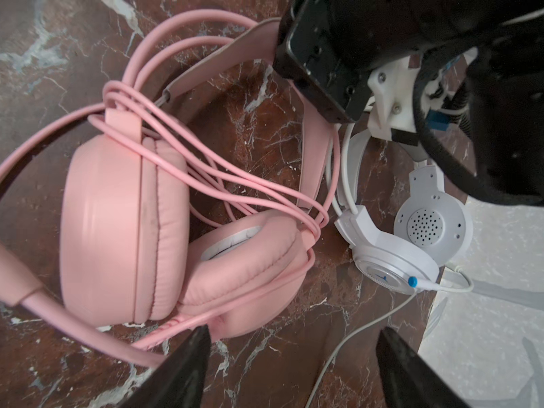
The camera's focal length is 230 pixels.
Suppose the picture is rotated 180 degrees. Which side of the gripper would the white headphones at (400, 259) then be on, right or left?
Left.
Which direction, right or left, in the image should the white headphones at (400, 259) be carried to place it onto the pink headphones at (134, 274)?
Left.
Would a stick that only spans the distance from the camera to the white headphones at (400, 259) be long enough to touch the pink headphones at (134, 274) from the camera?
Yes.
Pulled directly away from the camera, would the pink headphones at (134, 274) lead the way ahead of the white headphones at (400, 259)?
No.
